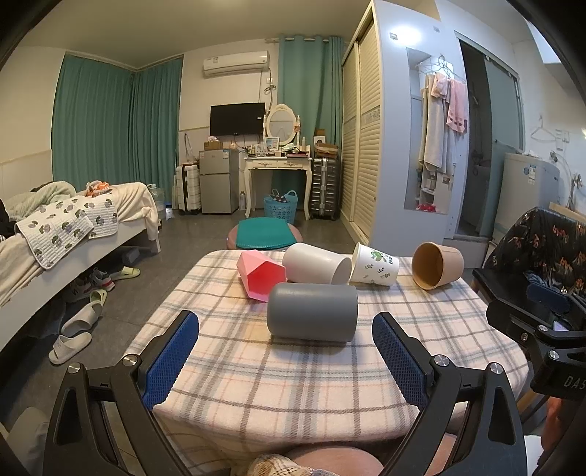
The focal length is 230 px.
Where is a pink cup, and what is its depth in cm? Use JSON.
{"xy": [259, 275], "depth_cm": 32.3}
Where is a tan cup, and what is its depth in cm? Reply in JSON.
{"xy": [438, 264], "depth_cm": 39.9}
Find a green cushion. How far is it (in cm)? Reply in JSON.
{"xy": [266, 238], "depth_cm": 70.1}
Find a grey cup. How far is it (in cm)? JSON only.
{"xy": [312, 317], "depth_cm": 23.8}
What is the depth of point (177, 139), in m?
2.70
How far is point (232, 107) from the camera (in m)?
2.41
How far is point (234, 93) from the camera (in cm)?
237.1
